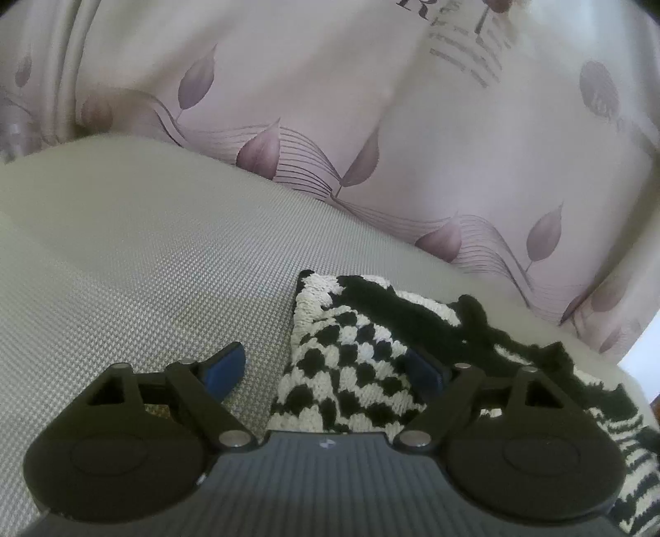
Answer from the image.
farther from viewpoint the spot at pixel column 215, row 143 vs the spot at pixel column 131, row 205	The spot at pixel column 215, row 143
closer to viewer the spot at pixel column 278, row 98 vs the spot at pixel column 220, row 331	The spot at pixel column 220, row 331
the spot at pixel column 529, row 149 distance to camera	30 centimeters
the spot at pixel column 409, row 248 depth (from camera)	37 centimeters
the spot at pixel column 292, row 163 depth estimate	37 centimeters
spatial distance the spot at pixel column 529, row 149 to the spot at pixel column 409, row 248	20 centimeters
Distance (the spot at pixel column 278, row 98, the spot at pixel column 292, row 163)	9 centimeters
